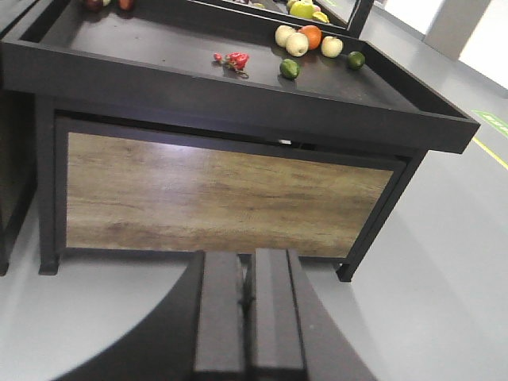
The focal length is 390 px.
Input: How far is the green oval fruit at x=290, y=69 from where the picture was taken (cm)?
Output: 116.0cm.
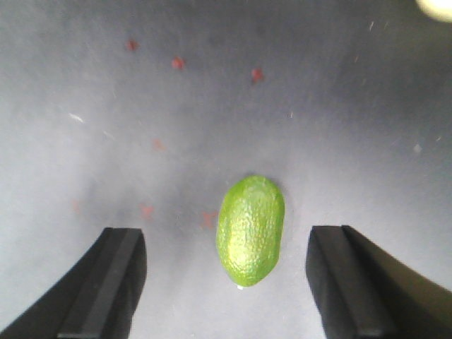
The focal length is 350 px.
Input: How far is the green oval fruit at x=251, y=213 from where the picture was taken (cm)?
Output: 25.2cm.
